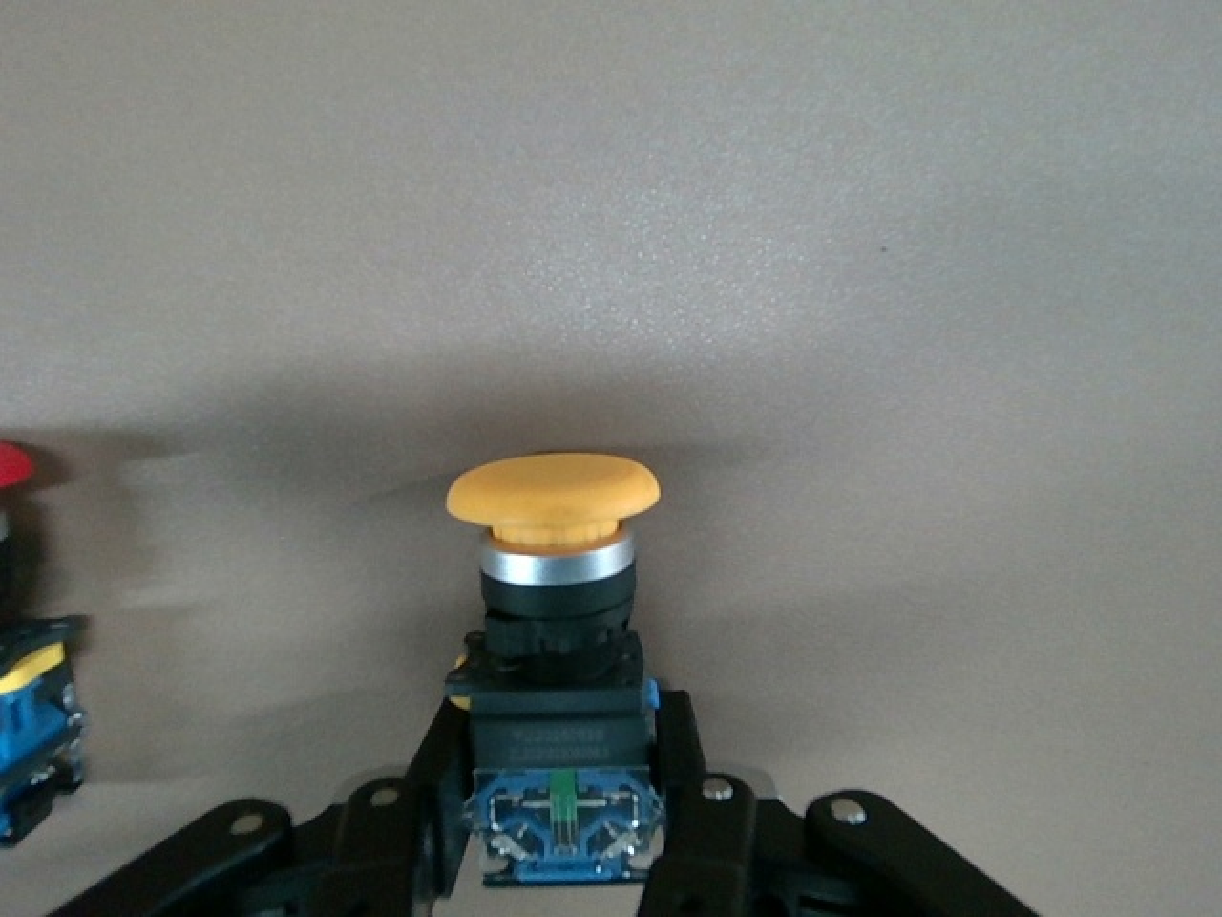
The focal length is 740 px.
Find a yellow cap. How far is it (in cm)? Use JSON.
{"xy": [554, 497], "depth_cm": 13.9}
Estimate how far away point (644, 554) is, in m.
0.165
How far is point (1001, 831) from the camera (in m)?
0.179
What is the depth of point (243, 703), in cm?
16.4
